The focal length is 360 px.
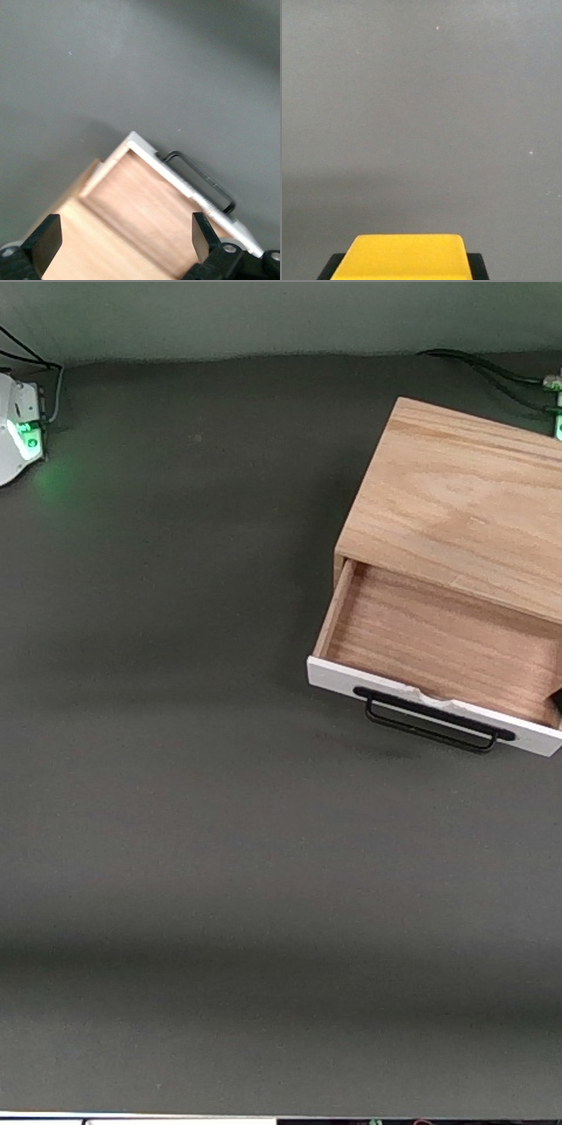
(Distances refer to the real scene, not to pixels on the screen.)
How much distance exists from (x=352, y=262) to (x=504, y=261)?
50.9cm

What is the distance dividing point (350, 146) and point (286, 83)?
135 mm

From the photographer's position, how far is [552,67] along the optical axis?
0.519 meters

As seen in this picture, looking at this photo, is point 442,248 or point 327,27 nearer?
point 442,248

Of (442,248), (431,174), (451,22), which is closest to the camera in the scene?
(442,248)

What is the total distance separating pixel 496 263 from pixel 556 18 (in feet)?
1.286

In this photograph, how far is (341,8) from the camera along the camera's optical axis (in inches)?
20.19

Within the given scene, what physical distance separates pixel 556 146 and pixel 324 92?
363 mm

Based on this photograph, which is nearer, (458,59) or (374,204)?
(458,59)

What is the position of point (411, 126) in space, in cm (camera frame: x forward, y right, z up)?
(54.3, -1.6, 2.0)

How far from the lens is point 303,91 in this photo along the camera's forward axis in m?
0.538

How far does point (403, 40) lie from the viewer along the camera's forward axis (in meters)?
0.518

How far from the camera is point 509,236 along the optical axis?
1.885 feet

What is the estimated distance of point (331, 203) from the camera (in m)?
0.573

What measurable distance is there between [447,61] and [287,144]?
0.277m

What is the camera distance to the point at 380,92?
0.534 meters

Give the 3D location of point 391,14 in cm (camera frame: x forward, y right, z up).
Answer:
(51.2, -4.4, 18.0)

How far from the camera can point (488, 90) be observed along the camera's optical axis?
1.734ft

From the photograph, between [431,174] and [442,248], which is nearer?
[442,248]

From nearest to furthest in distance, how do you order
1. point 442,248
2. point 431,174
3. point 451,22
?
1. point 442,248
2. point 451,22
3. point 431,174

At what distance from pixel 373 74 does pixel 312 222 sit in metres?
0.261

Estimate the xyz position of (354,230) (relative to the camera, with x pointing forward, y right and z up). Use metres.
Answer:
(0.581, -0.111, -0.149)

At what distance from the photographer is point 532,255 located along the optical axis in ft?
1.902
